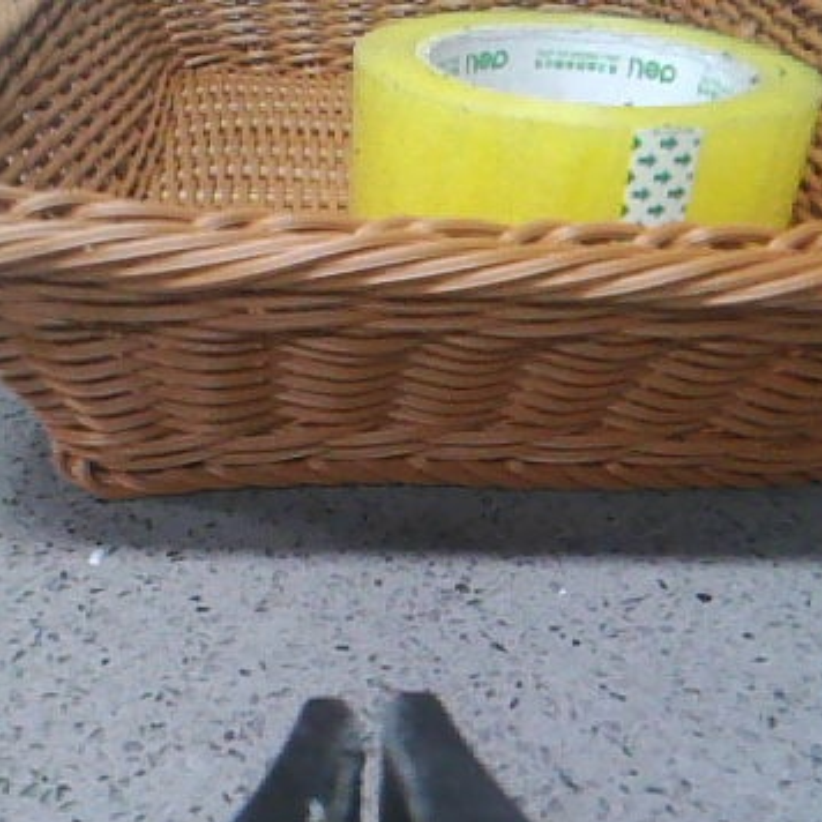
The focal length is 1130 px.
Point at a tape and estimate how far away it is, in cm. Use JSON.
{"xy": [580, 121], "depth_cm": 23.4}
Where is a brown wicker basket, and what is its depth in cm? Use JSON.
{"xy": [414, 347], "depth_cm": 19.3}
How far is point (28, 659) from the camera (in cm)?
19.3
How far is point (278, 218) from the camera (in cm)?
17.4
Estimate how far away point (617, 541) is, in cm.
22.8
